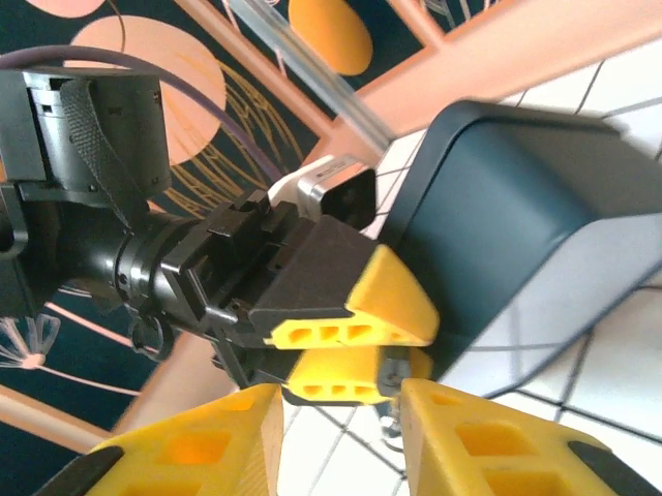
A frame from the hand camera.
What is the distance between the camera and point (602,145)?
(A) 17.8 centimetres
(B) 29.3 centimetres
A
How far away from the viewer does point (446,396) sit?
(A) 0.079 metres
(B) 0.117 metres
A
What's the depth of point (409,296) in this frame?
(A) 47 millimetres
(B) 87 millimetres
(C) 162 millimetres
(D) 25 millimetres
C
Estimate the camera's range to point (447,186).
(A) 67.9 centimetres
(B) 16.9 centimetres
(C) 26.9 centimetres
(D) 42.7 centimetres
B
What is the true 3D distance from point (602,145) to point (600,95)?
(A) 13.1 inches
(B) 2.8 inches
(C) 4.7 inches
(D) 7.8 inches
A
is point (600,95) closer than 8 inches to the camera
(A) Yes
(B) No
B
